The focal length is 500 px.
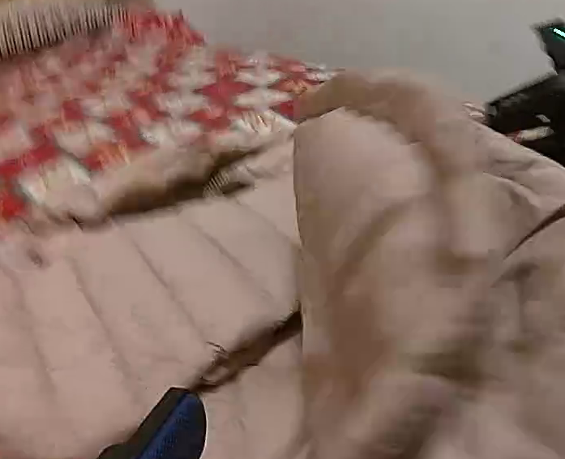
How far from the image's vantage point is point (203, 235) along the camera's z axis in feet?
1.189

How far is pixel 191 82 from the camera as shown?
868 mm

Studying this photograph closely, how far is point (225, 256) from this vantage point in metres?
0.340

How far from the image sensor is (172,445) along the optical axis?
96 millimetres

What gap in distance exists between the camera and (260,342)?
284mm

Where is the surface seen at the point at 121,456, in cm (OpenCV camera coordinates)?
(-3.3, 4.2, 8.7)

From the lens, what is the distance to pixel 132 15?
161.6cm

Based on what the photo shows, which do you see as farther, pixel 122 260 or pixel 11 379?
pixel 122 260

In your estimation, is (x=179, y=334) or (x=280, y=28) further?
(x=280, y=28)

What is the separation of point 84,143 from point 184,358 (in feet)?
1.456

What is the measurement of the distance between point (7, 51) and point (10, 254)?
3.309 feet

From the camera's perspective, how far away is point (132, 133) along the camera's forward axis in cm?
65.1

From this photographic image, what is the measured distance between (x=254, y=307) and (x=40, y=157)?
17.20 inches

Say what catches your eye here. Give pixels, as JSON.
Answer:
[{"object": "blurry jacket", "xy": [398, 341]}]

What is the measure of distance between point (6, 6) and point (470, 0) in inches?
51.94

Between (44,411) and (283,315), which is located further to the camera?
(283,315)

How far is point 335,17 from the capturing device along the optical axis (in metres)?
1.629

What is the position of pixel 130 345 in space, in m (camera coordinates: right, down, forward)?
(-0.094, 0.067, 0.288)
